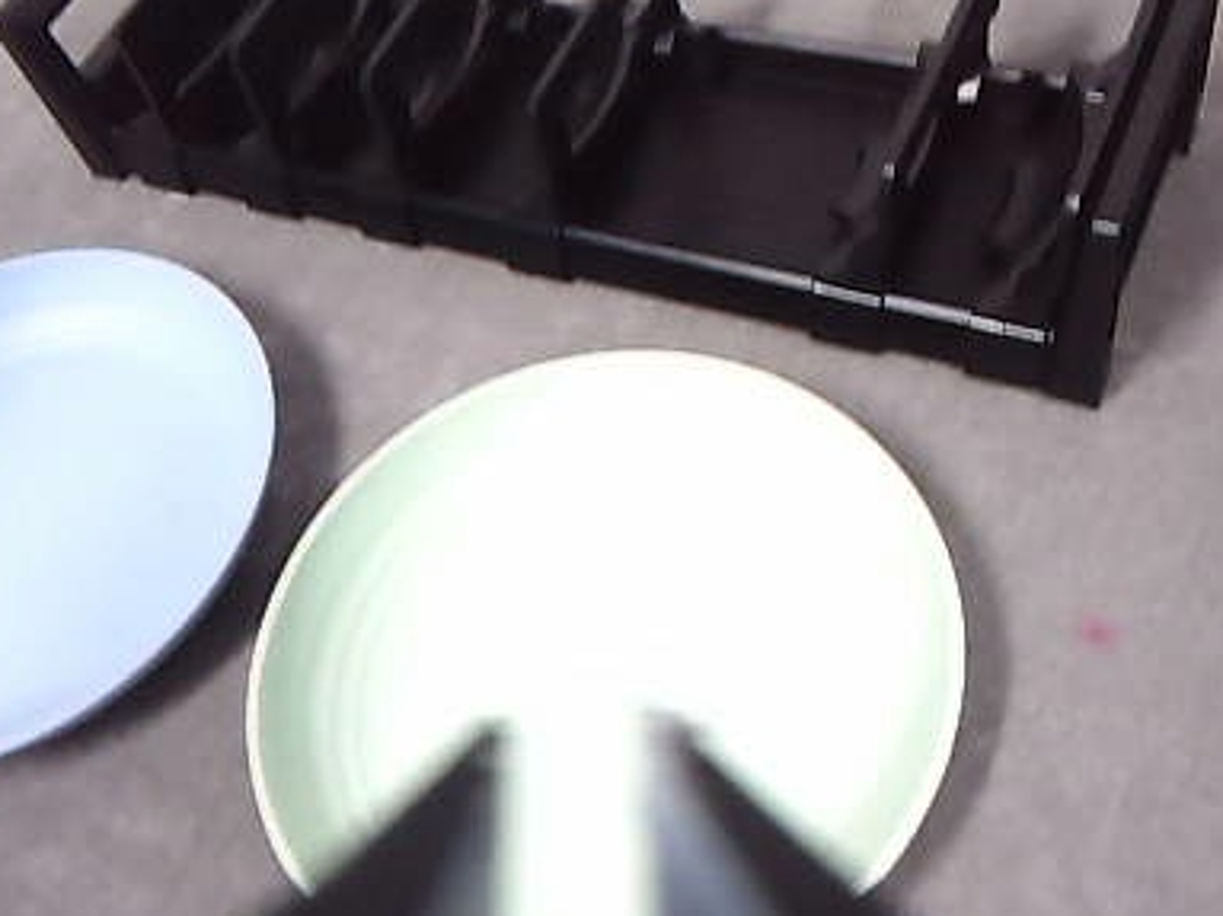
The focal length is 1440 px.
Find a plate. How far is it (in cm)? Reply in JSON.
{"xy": [617, 540], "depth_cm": 44.4}
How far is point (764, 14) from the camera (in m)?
0.555
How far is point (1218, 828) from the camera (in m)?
0.360
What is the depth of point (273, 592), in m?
0.461
